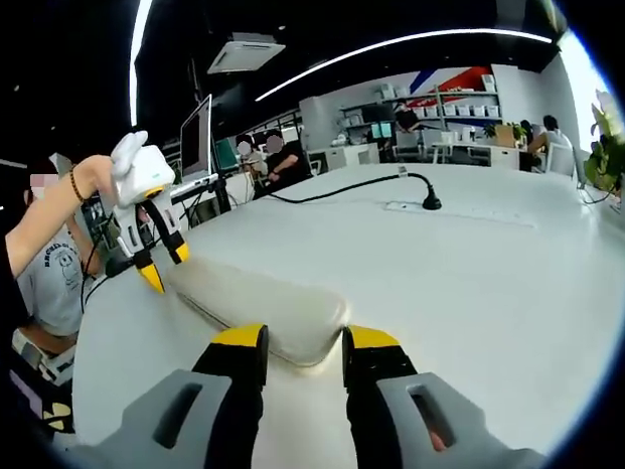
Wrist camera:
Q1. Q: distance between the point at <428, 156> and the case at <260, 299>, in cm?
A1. It's about 397.1 cm.

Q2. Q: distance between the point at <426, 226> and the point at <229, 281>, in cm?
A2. It's about 27.2 cm.

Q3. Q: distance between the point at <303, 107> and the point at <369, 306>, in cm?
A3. It's about 578.9 cm.

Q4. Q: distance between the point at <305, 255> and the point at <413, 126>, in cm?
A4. It's about 444.8 cm.

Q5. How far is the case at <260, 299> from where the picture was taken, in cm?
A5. 15.4 cm or so.

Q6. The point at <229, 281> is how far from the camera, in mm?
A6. Around 189 mm.

